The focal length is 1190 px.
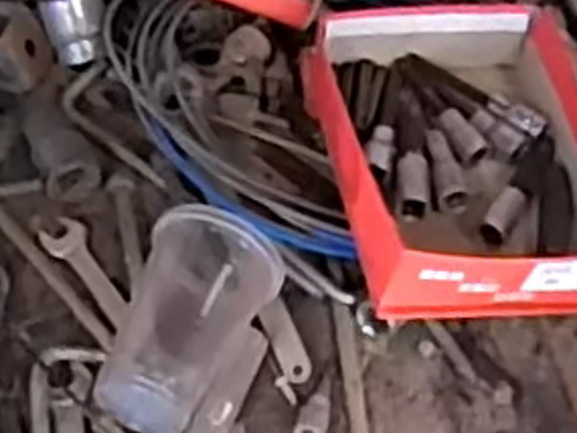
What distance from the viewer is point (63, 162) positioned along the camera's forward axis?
28.44 inches

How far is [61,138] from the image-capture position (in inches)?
28.74

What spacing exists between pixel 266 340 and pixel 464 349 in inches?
4.63

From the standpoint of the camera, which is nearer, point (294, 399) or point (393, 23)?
point (294, 399)

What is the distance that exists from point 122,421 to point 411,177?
0.770 ft

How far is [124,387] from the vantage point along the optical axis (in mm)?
605

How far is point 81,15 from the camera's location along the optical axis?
77.5cm

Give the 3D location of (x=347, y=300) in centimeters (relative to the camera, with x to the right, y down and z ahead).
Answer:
(3.4, 4.9, 69.8)

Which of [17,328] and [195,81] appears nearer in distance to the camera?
[17,328]

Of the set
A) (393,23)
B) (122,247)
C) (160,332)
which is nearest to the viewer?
(160,332)

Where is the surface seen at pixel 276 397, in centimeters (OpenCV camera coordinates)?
(-0.7, 10.2, 66.3)

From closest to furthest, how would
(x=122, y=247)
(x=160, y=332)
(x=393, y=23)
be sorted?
(x=160, y=332) < (x=122, y=247) < (x=393, y=23)

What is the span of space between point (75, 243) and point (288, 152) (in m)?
0.157

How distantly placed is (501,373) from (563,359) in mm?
42

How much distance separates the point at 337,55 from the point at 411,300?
196 mm

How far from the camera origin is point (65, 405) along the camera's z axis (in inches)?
25.14

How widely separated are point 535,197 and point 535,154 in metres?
0.033

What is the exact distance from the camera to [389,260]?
648 mm

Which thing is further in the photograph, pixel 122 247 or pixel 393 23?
pixel 393 23

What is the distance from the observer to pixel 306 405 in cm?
65.5

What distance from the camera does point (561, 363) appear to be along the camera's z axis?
70.2cm

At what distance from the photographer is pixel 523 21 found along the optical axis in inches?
31.80

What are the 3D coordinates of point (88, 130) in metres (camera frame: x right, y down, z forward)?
(-0.127, -0.054, 0.757)
